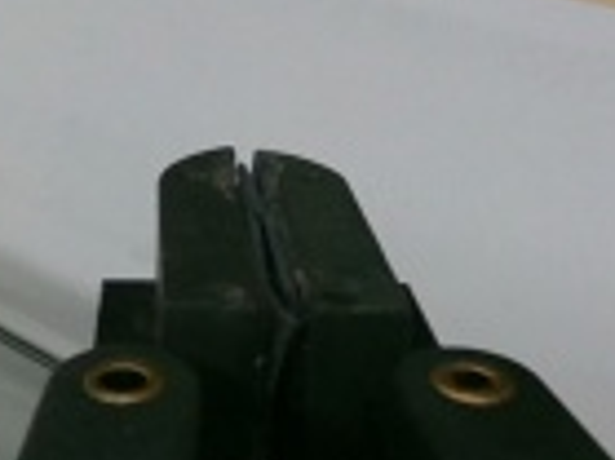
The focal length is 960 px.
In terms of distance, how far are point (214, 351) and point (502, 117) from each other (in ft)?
0.78

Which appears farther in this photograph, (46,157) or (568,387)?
(46,157)

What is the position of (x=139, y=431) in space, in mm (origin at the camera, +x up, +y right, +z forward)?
(-14, -12, 65)

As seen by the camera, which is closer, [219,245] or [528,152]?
[219,245]

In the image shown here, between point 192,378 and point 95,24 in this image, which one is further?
point 95,24

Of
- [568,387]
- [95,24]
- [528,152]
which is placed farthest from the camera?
[95,24]

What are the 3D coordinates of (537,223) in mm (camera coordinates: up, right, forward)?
(2, 63, 281)

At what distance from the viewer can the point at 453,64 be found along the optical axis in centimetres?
31.7

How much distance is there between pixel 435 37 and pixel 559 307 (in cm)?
10.5

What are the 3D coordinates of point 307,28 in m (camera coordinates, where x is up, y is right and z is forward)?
(0.070, -0.001, 0.334)

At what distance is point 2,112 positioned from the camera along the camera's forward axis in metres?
0.33

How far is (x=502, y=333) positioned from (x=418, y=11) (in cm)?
12.3

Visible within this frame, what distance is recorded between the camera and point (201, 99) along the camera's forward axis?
1.055 feet

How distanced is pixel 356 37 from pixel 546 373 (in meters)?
0.13

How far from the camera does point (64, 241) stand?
29.5 cm

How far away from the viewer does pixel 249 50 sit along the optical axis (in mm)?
331

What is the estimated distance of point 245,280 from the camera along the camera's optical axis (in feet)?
0.27

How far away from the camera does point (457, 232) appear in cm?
28.2

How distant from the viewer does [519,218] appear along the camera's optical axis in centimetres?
28.2

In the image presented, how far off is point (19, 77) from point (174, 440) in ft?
0.97

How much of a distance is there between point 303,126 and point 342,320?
0.24 m

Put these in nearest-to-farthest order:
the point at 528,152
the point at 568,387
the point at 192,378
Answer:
the point at 192,378 < the point at 568,387 < the point at 528,152

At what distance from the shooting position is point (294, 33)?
333 mm
